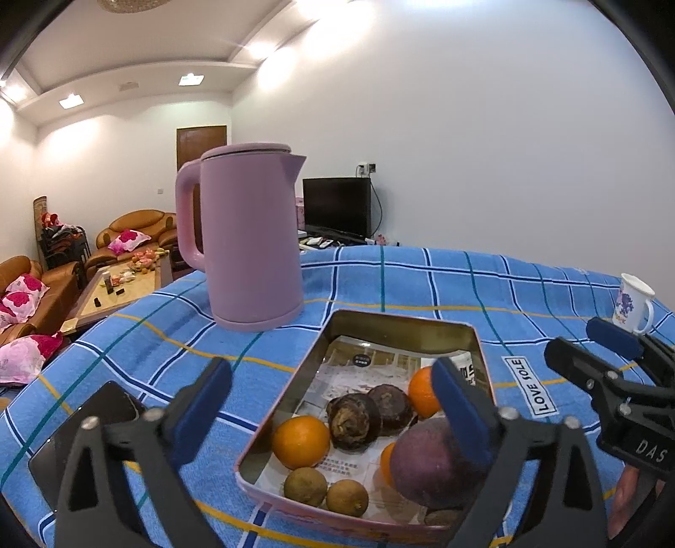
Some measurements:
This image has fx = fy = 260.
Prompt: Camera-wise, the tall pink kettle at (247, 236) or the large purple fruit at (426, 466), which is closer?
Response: large purple fruit

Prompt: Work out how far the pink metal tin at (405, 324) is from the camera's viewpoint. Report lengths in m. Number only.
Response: 0.255

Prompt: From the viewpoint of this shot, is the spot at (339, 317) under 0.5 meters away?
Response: Yes.

